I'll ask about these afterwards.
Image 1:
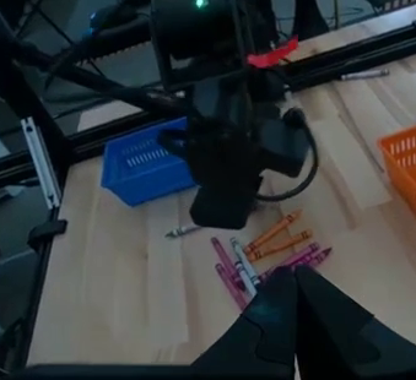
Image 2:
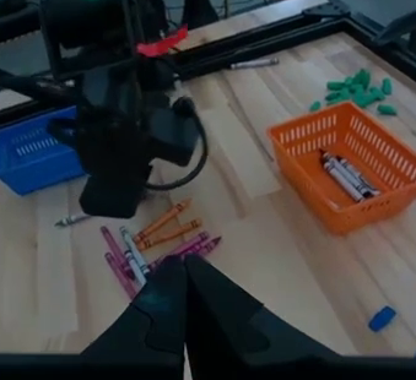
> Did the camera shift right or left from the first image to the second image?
right
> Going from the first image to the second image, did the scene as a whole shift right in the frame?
no
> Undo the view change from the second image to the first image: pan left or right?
right
